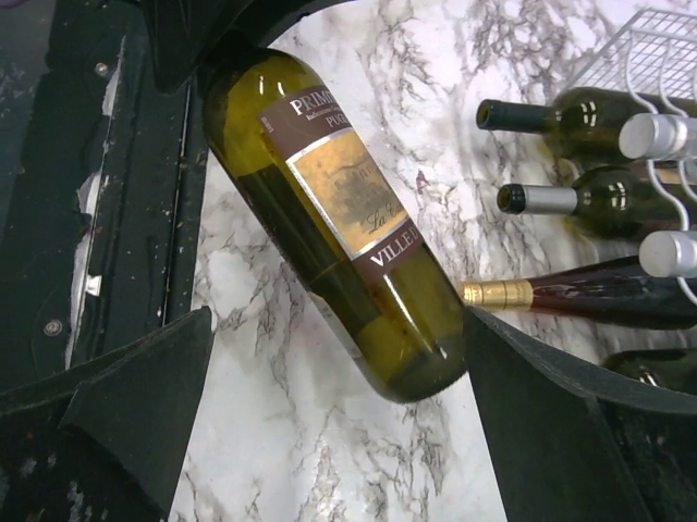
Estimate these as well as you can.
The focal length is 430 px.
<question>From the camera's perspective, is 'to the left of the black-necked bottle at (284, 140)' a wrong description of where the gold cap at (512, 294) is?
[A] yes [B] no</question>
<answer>A</answer>
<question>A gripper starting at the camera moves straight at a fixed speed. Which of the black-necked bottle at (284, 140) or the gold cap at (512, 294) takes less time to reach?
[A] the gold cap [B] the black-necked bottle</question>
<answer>B</answer>
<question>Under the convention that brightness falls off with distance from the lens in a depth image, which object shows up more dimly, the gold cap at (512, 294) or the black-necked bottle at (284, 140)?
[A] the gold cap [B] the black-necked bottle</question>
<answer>A</answer>
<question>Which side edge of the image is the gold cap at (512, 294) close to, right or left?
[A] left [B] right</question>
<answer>B</answer>
